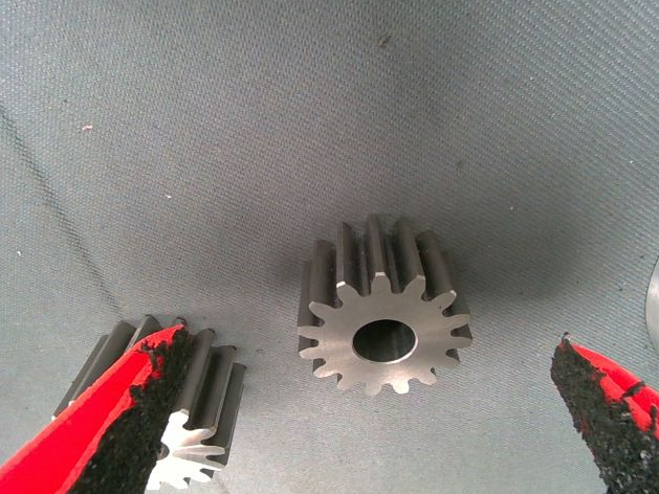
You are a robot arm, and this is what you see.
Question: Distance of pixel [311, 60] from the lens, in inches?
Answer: 3.4 in

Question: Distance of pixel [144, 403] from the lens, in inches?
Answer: 2.9 in

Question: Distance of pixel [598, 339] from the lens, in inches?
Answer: 5.4 in

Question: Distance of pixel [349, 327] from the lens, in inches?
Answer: 3.8 in

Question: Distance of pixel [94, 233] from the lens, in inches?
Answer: 4.4 in

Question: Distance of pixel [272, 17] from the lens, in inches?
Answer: 3.3 in

